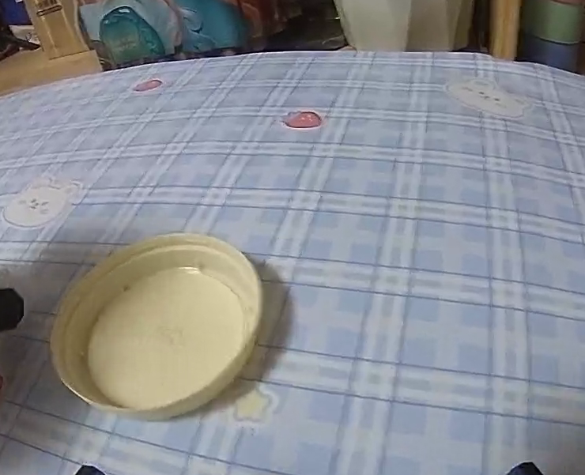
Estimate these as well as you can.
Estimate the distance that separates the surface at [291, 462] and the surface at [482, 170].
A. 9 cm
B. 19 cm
B
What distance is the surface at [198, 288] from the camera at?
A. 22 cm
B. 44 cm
A
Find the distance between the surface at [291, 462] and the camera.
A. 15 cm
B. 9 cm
A
